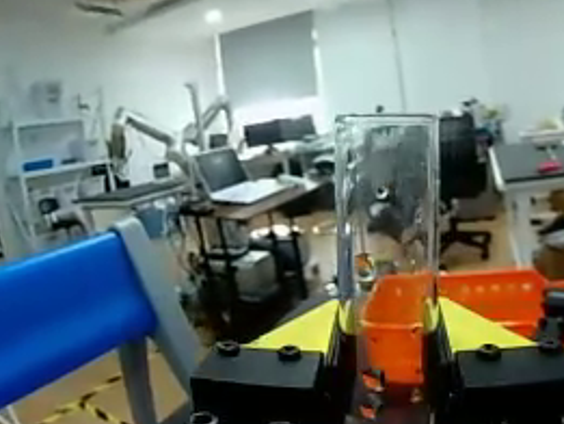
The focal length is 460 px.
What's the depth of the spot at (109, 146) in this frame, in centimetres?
Around 287.6 cm.
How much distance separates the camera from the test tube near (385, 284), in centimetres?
Around 10.2 cm.
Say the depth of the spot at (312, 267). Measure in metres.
Around 3.307 m.
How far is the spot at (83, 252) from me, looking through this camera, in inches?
Around 10.9 in.
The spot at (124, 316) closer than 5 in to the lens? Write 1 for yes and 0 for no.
0
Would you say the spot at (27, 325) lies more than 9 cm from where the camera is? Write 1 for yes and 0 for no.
1
